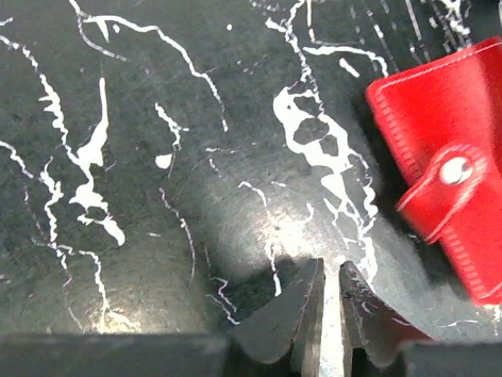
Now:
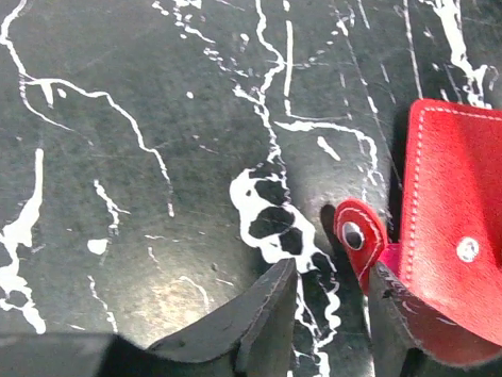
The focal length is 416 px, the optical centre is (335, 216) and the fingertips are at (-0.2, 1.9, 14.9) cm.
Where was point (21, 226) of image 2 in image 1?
[93, 148]
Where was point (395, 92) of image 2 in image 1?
[395, 20]
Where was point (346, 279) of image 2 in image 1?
[378, 173]
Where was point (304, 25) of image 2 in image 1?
out of view
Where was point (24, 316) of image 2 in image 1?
[105, 229]
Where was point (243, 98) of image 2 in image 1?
[274, 29]
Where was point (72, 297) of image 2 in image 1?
[146, 208]
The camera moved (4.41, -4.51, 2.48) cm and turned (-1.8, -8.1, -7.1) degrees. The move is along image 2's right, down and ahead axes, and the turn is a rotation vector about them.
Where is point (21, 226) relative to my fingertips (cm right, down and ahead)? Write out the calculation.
Match in image 1: (93, 148)
Lens distortion: small
Without the rotation = (93, 148) rotated by (1.8, 8.1, 7.1) degrees = (175, 115)
Parallax in x = 175 - 21 = 154 px
Pixels from centre = 175 - 335 = -160 px
Depth = (focal length × move right - pixels from centre × move ahead) / parallax = (416 × 4.41 - (-160) × 2.48) / 154 = (1834.56 - (-396.8)) / 154 = 2231.36 / 154 = 14.5 cm
Right of the camera ≈ -11.1 cm
Down from the camera ≈ 0.3 cm
Offset = (right, down, depth) - fingertips = (-11.1, 0.3, 14.5) - (-0.2, 1.9, 14.9) = (-10.9, -1.6, -0.4) cm
Between the fingers? no
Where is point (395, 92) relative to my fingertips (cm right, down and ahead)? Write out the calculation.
Match in image 1: (395, 20)
Lens distortion: small
Without the rotation = (395, 20) rotated by (1.8, 8.1, 7.1) degrees = (484, 10)
Parallax in x = 484 - 395 = 89 px
Pixels from centre = 484 - 335 = 149 px
Depth = (focal length × move right - pixels from centre × move ahead) / parallax = (416 × 4.41 - 149 × 2.48) / 89 = (1834.56 - 369.52) / 89 = 1465.04 / 89 = 16.5 cm
Right of the camera = (x - centre x) × depth / focal length = (395 - 335) × 16.5 / 416 = 2.4 cm
Down from the camera = (y - centre y) × depth / focal length = (92 - 216) × 16.5 / 416 = -4.9 cm
Offset = (right, down, depth) - fingertips = (2.4, -4.9, 16.5) - (-0.2, 1.9, 14.9) = (2.6, -6.8, 1.6) cm
Between the fingers? no
